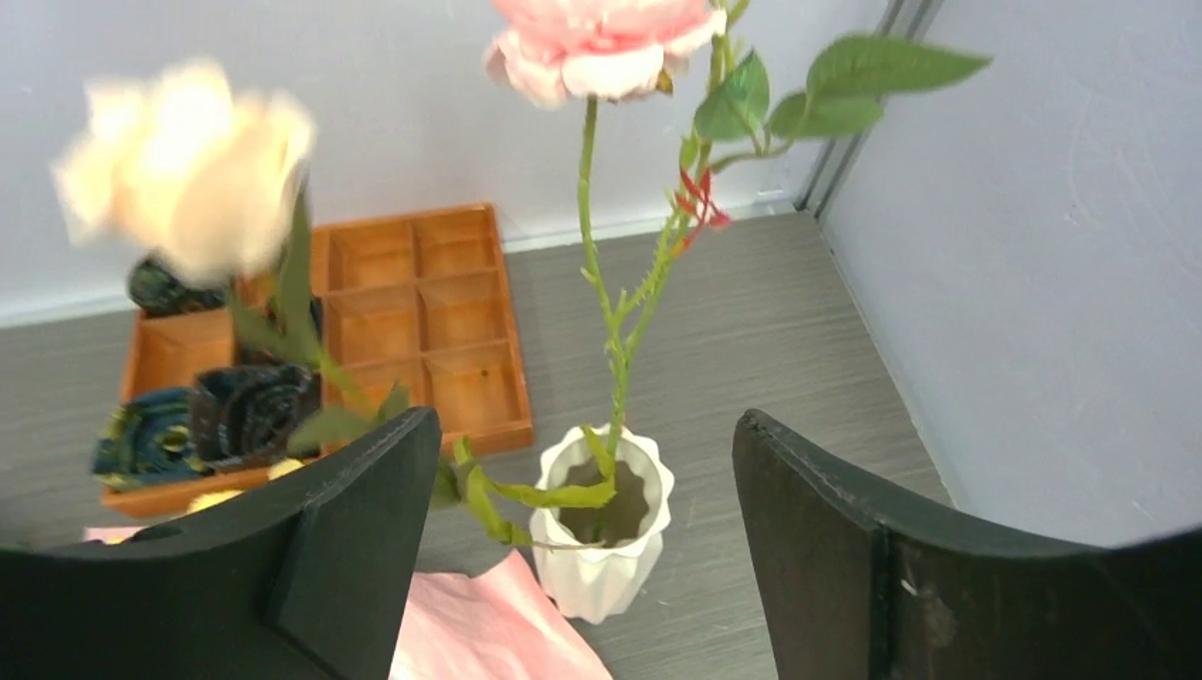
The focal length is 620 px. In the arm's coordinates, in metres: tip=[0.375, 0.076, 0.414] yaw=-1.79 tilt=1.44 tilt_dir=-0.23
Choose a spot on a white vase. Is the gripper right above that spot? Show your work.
White vase: at (590, 577)
Spot straight below the gripper: (582, 595)
Error right in the image ≈ 0.004 m
Error up in the image ≈ 0.005 m
Image right, in the arm's axes = (cos(yaw), sin(yaw)) = (cos(-1.79), sin(-1.79)) = (-0.217, -0.976)
Image up, in the arm's axes = (-sin(yaw), cos(yaw)) = (0.976, -0.217)
Move = error right × image right + error up × image up = 0.004 × (-0.217, -0.976) + 0.005 × (0.976, -0.217) = (0.004, -0.005) m
Goal = tip + move = (0.375, 0.076) + (0.004, -0.005) = (0.379, 0.071) m
Length of the move = √(0.004² + (-0.005)²) = 0.006 m
Lined up (within 0.02 m)? 0.006 < 0.02, so yes
